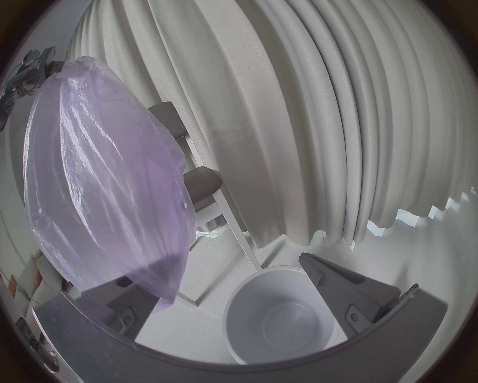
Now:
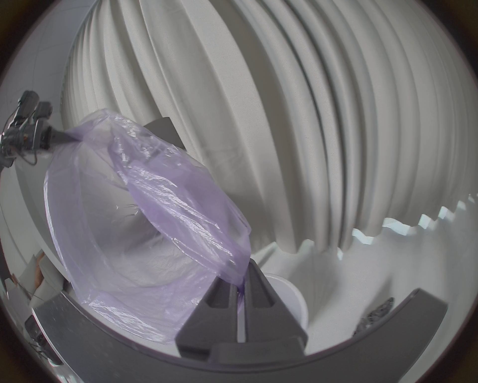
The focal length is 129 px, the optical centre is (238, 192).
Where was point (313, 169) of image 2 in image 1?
[332, 149]
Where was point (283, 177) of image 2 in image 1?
[300, 158]
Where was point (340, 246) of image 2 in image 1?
[355, 237]
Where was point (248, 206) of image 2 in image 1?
[257, 194]
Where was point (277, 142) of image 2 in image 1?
[293, 119]
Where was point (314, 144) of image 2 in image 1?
[334, 122]
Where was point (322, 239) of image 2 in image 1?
[337, 229]
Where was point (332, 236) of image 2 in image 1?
[347, 226]
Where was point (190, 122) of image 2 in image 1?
[196, 99]
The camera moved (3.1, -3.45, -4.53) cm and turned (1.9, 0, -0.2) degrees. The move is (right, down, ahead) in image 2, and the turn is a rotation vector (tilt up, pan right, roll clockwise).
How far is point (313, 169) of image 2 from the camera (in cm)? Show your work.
Match in image 1: (332, 149)
Lens distortion: too large to triangulate
Depth by eye ≈ 32.2 cm
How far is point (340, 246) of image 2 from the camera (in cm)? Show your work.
Match in image 1: (355, 237)
Lens distortion: too large to triangulate
Depth by eye ≈ 40.6 cm
